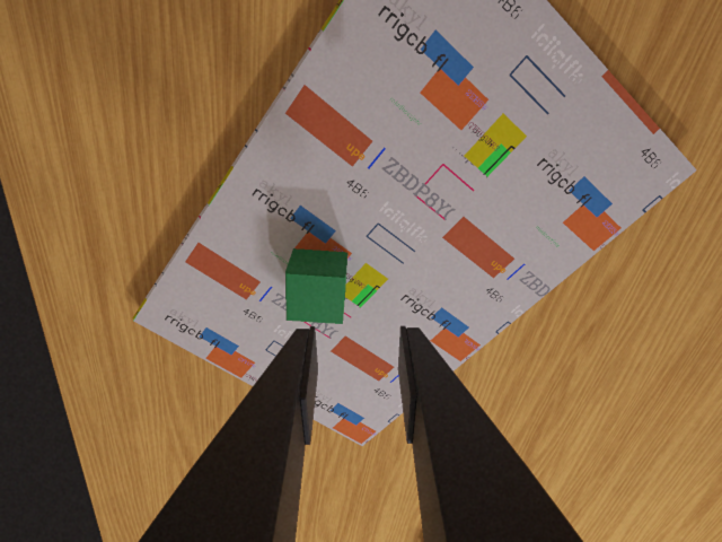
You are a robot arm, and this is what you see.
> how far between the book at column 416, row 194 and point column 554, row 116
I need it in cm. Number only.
5.4
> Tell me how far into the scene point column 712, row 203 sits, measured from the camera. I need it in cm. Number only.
17.3
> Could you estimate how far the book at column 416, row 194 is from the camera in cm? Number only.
16.3
